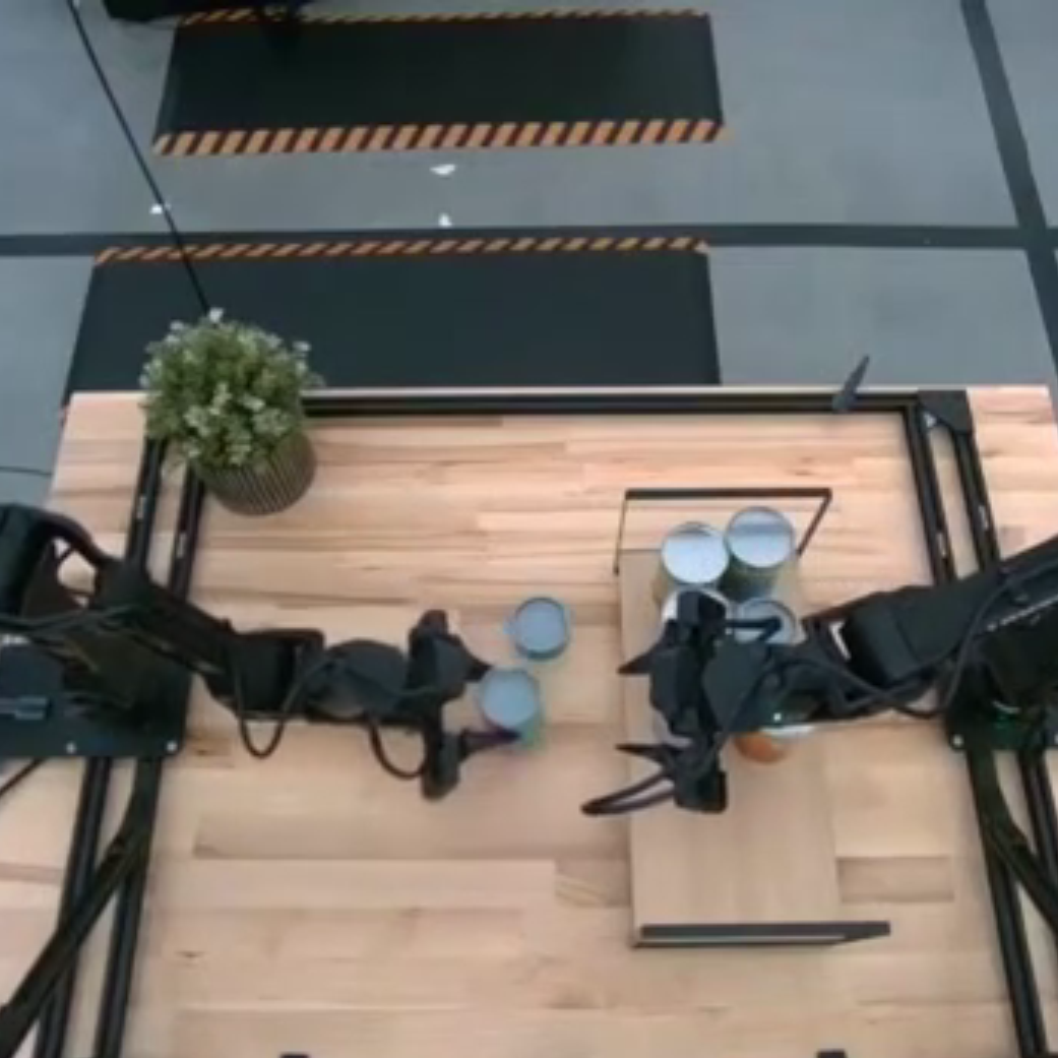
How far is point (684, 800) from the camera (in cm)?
76.3
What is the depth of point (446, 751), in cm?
88.9
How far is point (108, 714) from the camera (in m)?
0.914
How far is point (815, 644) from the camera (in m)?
0.712
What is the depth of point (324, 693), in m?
0.837
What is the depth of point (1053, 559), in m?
0.672
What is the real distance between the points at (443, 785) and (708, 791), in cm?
24.8
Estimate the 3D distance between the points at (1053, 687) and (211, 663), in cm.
75.3
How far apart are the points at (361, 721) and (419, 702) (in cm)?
5.9
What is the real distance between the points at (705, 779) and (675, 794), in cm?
2.7
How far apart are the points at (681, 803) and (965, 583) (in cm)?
27.1
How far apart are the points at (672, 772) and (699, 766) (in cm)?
2.3
